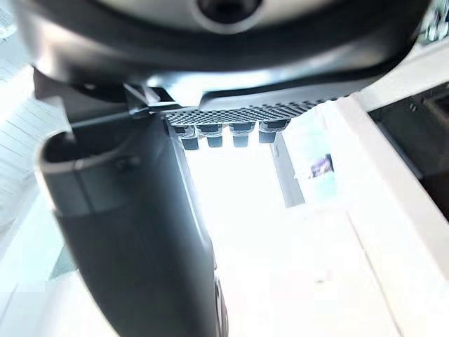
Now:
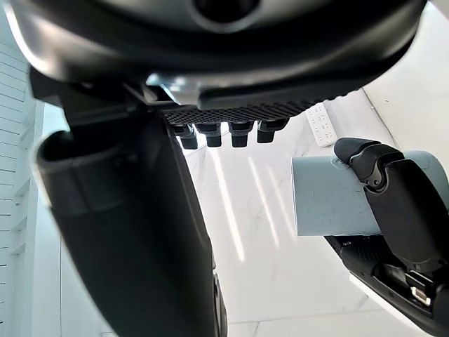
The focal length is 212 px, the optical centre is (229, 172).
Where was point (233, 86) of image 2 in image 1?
on the gripper
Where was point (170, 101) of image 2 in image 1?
on the gripper
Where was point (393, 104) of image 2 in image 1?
[372, 253]
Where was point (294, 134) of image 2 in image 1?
[275, 252]
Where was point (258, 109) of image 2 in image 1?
on the gripper
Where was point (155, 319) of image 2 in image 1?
on the gripper
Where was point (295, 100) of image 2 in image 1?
on the gripper
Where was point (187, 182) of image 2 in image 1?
on the gripper
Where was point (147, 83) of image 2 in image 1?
on the gripper
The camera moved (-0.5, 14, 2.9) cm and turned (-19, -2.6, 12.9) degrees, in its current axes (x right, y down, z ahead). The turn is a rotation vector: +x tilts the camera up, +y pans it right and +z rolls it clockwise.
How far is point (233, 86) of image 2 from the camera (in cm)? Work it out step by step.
In image 1: it moves with the camera, so can't triangulate
Depth ~ 5.6 cm
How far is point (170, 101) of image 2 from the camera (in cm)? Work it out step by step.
In image 1: it moves with the camera, so can't triangulate
Depth ~ 6.2 cm
